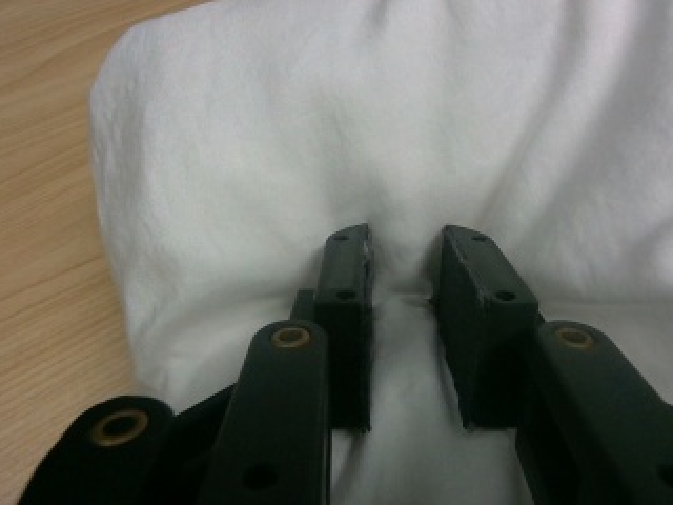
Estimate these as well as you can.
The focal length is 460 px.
Question: How far back from the lens is the point at (53, 156)?
(1) 48.5 cm
(2) 75.6 cm
(3) 20.0 cm
(4) 31.1 cm
Answer: 3

Question: How far into the scene is the point at (371, 91), counting from the camera?
(1) 5.8 cm
(2) 9.8 cm
Answer: 2

Question: How far is the cloth near (444, 116) from where the picture was taken?
(1) 17.4 cm
(2) 30.4 cm
(3) 10.0 cm
(4) 53.2 cm
Answer: 3

Question: Depth order question: does the point at (211, 70) come after the point at (74, 438) going away from the camera?
(1) No
(2) Yes
Answer: 2

Question: distance from the cloth near (444, 116) to the point at (371, 91)?
(1) 3.6 cm
(2) 7.7 cm
(3) 16.2 cm
(4) 1.7 cm
Answer: 4

Question: If you measured straight from the point at (211, 70) to the point at (74, 438) with a ruler, what would you get?
(1) 4.1 cm
(2) 7.5 cm
(3) 25.4 cm
(4) 13.8 cm
Answer: 2

Question: What distance separates the point at (127, 51) from the camera?
(1) 5.7 cm
(2) 10.4 cm
Answer: 2

Question: Give me the depth of the point at (575, 135).
(1) 9.7 cm
(2) 18.9 cm
Answer: 1

